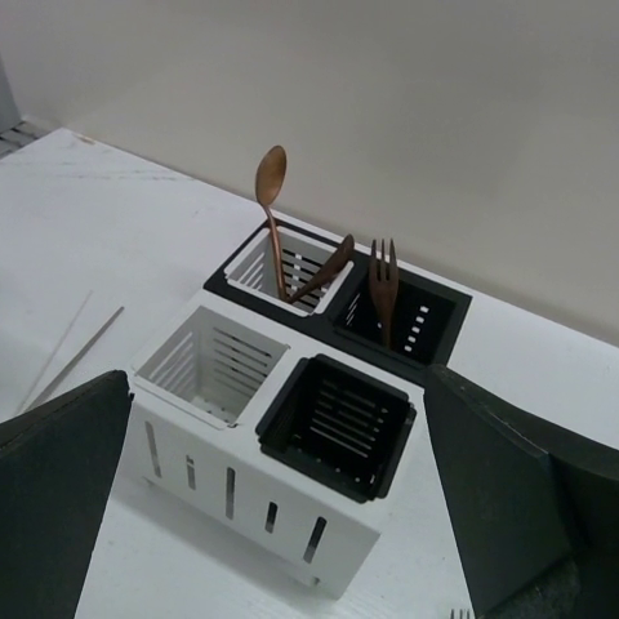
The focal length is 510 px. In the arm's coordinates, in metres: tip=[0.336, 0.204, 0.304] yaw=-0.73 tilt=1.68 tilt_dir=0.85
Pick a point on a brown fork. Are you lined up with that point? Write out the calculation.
Brown fork: pixel (384, 277)
Going straight down, the gripper lands: below the picture
Offset right in the picture ~ 0.092 m
Offset up in the picture ~ 0.222 m
Picture right, in the arm's axes = (cos(yaw), sin(yaw)) = (cos(-0.73), sin(-0.73)) = (0.745, -0.667)
Picture up, in the arm's axes = (-sin(yaw), cos(yaw)) = (0.667, 0.745)
Move = offset right * picture right + offset up * picture up = 0.092 * (0.745, -0.667) + 0.222 * (0.667, 0.745) = (0.217, 0.104) m
Goal = tip + move = (0.336, 0.204) + (0.217, 0.104) = (0.553, 0.308) m
Length of the move = sqrt(0.217**2 + 0.104**2) = 0.241 m
Lined up (within 0.02 m)? 0.241 >= 0.02, so no
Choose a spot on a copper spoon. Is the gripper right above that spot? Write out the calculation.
Copper spoon: pixel (338, 258)
Going straight down, the gripper lands: below the picture
Offset right in the picture ~ 0.054 m
Offset up in the picture ~ 0.228 m
Picture right, in the arm's axes = (cos(yaw), sin(yaw)) = (cos(-0.73), sin(-0.73)) = (0.745, -0.667)
Picture up, in the arm's axes = (-sin(yaw), cos(yaw)) = (0.667, 0.745)
Move = offset right * picture right + offset up * picture up = 0.054 * (0.745, -0.667) + 0.228 * (0.667, 0.745) = (0.192, 0.134) m
Goal = tip + move = (0.336, 0.204) + (0.192, 0.134) = (0.528, 0.338) m
Length of the move = sqrt(0.192**2 + 0.134**2) = 0.234 m
Lined up (within 0.02 m)? 0.234 >= 0.02, so no
